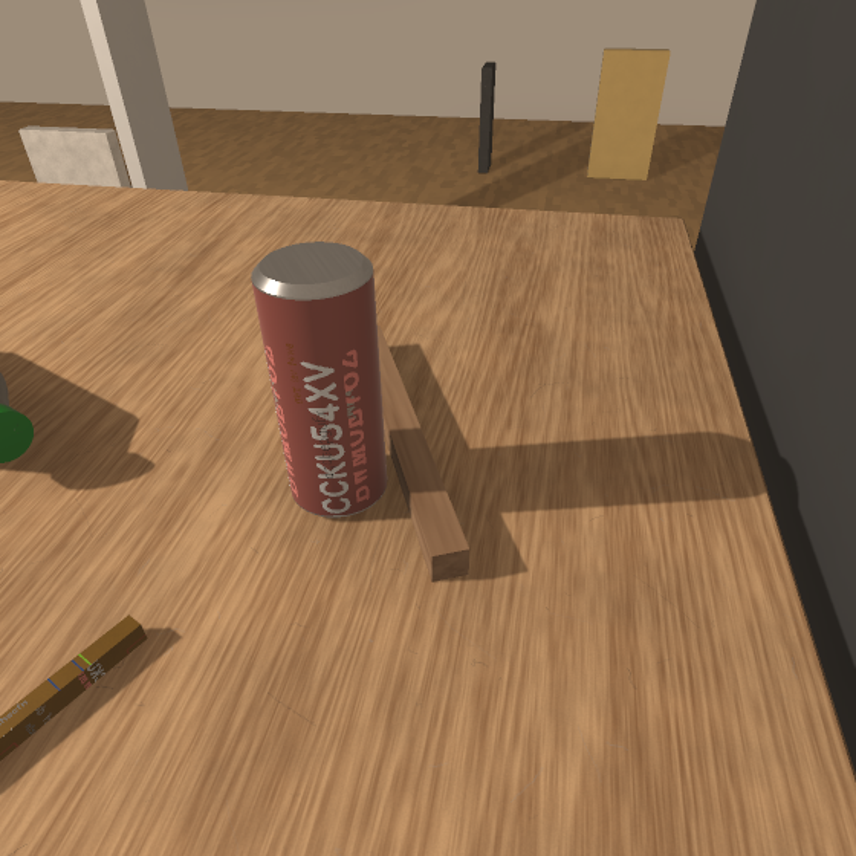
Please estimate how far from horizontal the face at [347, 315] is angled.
~90°
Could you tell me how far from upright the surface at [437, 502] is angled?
~90°
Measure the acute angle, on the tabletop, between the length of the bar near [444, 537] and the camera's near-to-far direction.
~14°
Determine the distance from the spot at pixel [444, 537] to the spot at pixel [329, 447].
~7.0 cm
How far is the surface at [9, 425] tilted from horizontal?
~90°
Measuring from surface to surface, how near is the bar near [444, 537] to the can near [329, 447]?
~0.7 cm
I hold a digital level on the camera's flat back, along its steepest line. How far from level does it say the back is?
~52°
